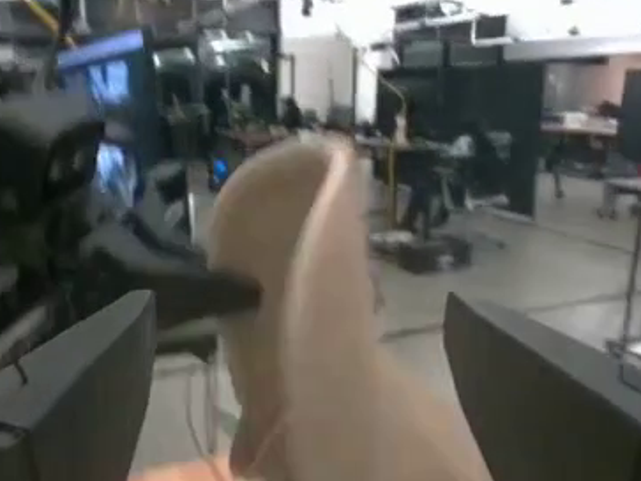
The photo places the tan hat located at (294, 365) at a depth of 0.183 m.
